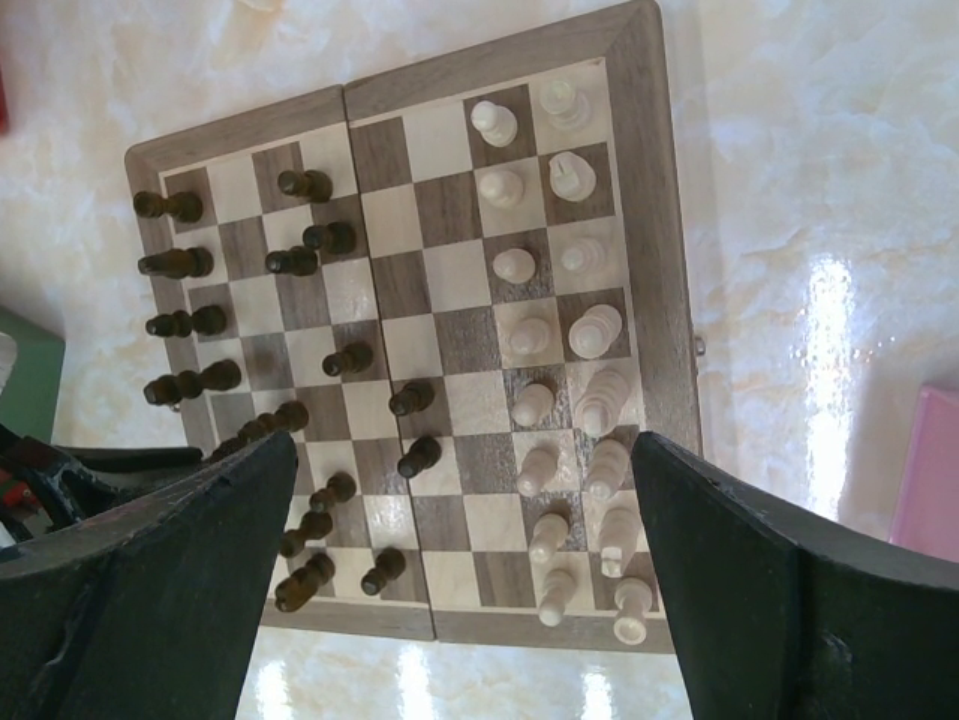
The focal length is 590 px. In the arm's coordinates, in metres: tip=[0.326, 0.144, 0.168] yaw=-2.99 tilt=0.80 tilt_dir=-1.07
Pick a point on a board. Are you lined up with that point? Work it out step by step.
Board: pixel (417, 293)
Going straight down, the gripper lands at: (560, 374)
Gap right in the picture ≈ -0.070 m
Gap up in the picture ≈ 0.036 m
Picture right, in the arm's axes = (cos(yaw), sin(yaw)) = (cos(-2.99), sin(-2.99)) = (-0.989, -0.151)
Picture up, in the arm's axes = (-sin(yaw), cos(yaw)) = (0.151, -0.989)
Move = gap right × picture right + gap up × picture up = -0.070 × (-0.989, -0.151) + 0.036 × (0.151, -0.989) = (0.075, -0.025) m
Goal = tip + move = (0.326, 0.144) + (0.075, -0.025) = (0.401, 0.119) m
Length of the move = √(0.075² + (-0.025)²) = 0.079 m
Lined up (within 0.02 m)? 0.079 ≥ 0.02, so no
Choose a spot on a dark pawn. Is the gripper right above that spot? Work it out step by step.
Dark pawn: pixel (424, 453)
Going straight down, the gripper lands at: (560, 374)
Gap right in the picture ≈ -0.063 m
Gap up in the picture ≈ -0.041 m
Picture right, in the arm's axes = (cos(yaw), sin(yaw)) = (cos(-2.99), sin(-2.99)) = (-0.989, -0.151)
Picture up, in the arm's axes = (-sin(yaw), cos(yaw)) = (0.151, -0.989)
Move = gap right × picture right + gap up × picture up = -0.063 × (-0.989, -0.151) + (-0.041) × (0.151, -0.989) = (0.056, 0.050) m
Goal = tip + move = (0.326, 0.144) + (0.056, 0.050) = (0.382, 0.194) m
Length of the move = √(0.056² + 0.050²) = 0.075 m
Lined up (within 0.02 m)? 0.075 ≥ 0.02, so no
